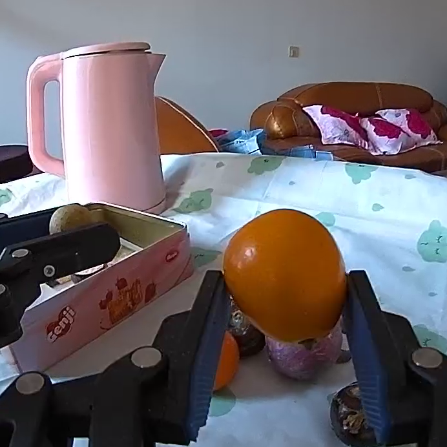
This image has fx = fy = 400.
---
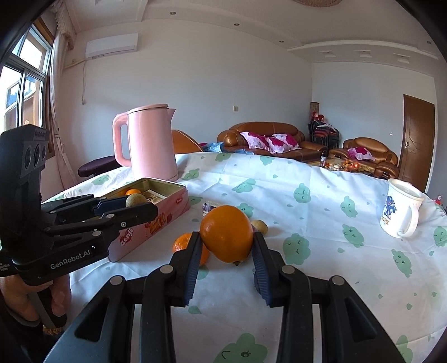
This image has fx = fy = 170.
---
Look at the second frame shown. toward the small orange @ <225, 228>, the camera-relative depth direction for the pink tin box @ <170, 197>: closer
